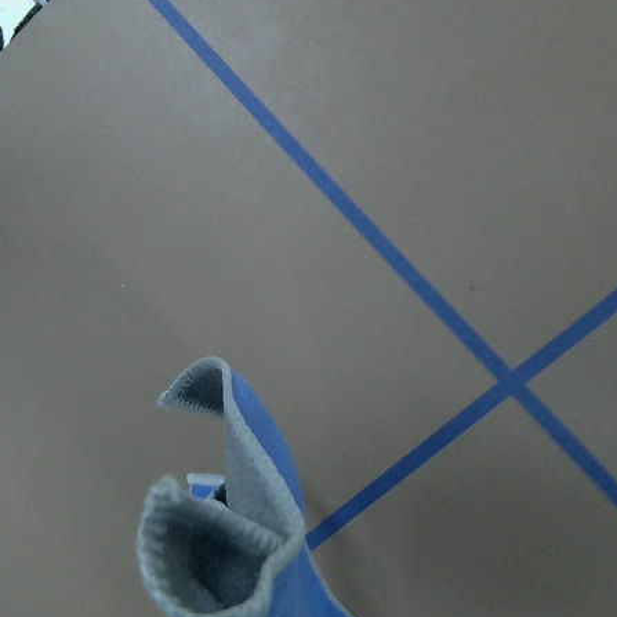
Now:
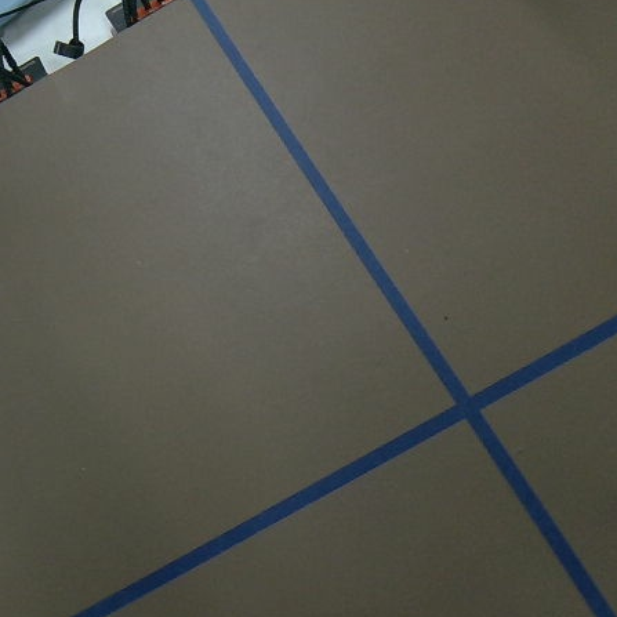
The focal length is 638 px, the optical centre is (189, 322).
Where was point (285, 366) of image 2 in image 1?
[305, 372]
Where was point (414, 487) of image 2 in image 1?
[467, 478]
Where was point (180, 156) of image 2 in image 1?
[140, 153]
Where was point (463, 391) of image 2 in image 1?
[503, 366]
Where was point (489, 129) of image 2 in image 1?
[488, 49]
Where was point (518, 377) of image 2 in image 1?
[562, 340]
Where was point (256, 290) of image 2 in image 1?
[257, 293]
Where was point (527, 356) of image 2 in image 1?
[570, 315]
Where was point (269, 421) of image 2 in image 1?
[301, 434]
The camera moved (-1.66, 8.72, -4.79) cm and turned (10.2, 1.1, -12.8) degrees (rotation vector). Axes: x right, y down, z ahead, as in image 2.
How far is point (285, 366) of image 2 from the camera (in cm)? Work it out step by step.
Match in image 1: (305, 372)
Lens distortion: small
Corrected for the turn = (305, 372) rotated by (-10.2, -1.1, 12.8) degrees = (269, 512)
Disparity in y = 512 - 366 = 146 px
Pixels from centre = 512 - 322 = 190 px
Depth = (focal length * move down - pixels from centre * move ahead) / disparity = (638 * 8.72 - 190 * (-4.79)) / 146 = (5563.36 - (-910.1)) / 146 = 6473.46 / 146 = 44.3 cm
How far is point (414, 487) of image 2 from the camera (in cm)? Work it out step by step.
Match in image 1: (467, 478)
Lens distortion: small
Corrected for the turn = (467, 478) rotated by (-10.2, -1.1, 12.8) degrees = (415, 665)
Disparity in y = 665 - 487 = 178 px
Pixels from centre = 665 - 322 = 343 px
Depth = (focal length * move down - pixels from centre * move ahead) / disparity = (638 * 8.72 - 343 * (-4.79)) / 178 = (5563.36 - (-1642.97)) / 178 = 7206.33 / 178 = 40.5 cm
